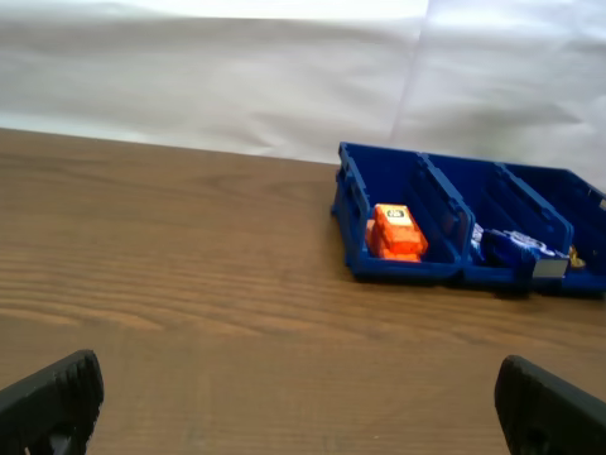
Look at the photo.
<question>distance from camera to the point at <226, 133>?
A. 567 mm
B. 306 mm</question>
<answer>A. 567 mm</answer>
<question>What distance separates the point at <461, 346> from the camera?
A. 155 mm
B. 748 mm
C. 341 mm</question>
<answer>C. 341 mm</answer>
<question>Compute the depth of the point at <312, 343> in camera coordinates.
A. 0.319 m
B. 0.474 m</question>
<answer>A. 0.319 m</answer>
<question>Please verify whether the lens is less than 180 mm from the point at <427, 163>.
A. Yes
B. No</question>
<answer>B. No</answer>
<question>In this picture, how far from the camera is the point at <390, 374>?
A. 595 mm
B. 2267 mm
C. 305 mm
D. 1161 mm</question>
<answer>C. 305 mm</answer>
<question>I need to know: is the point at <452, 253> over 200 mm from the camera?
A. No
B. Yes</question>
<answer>B. Yes</answer>
